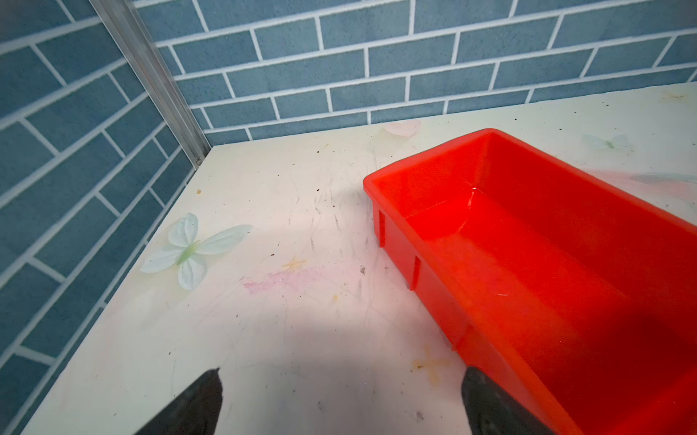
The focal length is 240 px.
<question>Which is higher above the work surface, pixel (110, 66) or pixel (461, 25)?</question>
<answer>pixel (110, 66)</answer>
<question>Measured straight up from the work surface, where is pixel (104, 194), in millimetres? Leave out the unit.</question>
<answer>37</answer>
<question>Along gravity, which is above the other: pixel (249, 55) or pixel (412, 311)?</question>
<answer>pixel (249, 55)</answer>
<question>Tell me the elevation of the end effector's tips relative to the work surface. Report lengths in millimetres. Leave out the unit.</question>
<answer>82</answer>
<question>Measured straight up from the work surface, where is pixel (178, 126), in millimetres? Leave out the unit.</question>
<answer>39</answer>
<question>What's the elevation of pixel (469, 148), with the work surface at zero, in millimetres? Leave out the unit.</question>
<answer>52</answer>
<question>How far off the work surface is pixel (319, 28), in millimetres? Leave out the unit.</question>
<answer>121</answer>
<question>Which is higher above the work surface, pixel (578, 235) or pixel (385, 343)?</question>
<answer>pixel (578, 235)</answer>
